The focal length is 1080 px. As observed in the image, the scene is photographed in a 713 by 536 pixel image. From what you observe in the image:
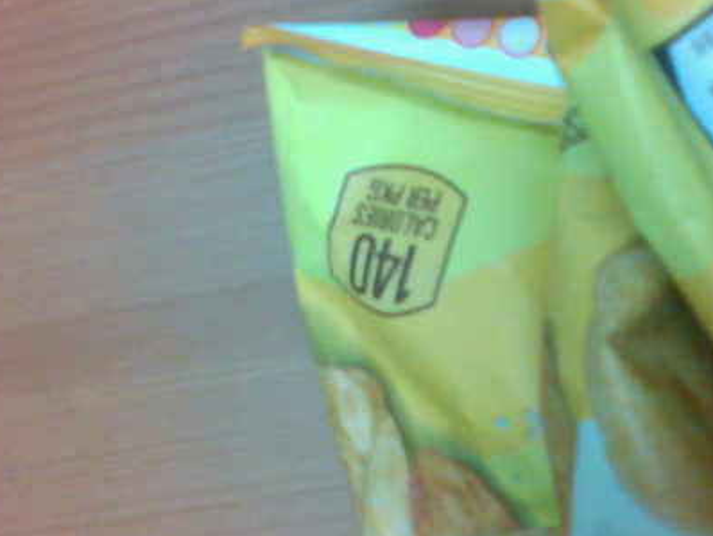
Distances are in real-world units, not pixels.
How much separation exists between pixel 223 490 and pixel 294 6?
0.091 m

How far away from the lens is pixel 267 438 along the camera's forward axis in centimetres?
20.1

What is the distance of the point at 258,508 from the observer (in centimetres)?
20.6

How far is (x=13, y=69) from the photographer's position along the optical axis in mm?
192

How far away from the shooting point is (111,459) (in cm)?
21.3

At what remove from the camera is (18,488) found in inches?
8.75

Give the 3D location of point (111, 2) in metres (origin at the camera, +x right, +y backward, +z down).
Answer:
(-0.040, -0.182, -0.044)

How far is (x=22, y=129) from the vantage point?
19.5 centimetres

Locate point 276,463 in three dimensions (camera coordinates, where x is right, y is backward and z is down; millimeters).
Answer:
(-14, -202, 36)

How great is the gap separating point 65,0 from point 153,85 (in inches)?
0.78

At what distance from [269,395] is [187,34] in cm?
6.5

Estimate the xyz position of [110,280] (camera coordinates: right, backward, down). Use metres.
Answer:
(-0.044, -0.200, 0.002)

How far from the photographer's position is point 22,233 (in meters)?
0.202

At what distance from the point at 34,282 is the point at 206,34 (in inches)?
2.33

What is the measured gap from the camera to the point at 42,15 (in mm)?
187

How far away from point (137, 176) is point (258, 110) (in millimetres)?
26

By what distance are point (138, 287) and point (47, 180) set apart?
2.5 cm

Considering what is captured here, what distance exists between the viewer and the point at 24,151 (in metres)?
0.196
